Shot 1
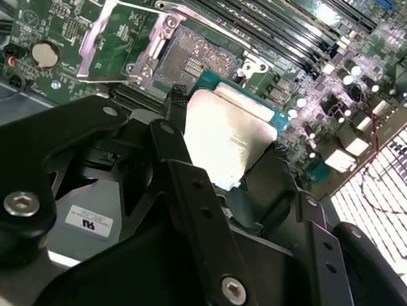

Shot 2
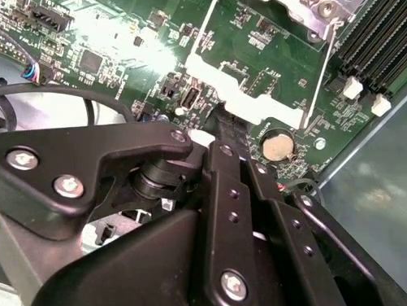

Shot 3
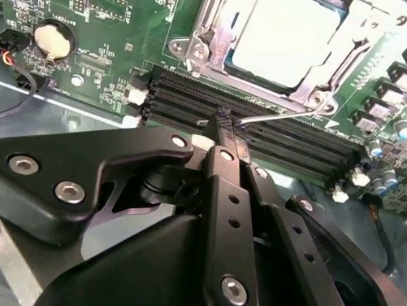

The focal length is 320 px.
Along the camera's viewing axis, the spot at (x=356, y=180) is 8 inches out.
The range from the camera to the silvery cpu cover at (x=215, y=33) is 6 inches.
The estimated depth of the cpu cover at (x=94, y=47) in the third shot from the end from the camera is 8 inches.
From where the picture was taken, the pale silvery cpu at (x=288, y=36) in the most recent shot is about 6 inches away.
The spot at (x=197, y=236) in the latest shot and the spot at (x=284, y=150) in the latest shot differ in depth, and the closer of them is the spot at (x=197, y=236) in the latest shot.
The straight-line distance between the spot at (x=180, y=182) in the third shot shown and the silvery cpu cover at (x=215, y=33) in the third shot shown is 3 inches.
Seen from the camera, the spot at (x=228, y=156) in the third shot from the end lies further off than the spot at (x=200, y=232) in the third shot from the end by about 3 inches.
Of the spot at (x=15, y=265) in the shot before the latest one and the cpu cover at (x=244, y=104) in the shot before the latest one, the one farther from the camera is the cpu cover at (x=244, y=104) in the shot before the latest one.
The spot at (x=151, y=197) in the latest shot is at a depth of 4 inches.
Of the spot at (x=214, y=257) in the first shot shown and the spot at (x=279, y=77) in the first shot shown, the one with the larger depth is the spot at (x=279, y=77) in the first shot shown.
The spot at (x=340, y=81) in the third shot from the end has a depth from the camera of 11 inches.
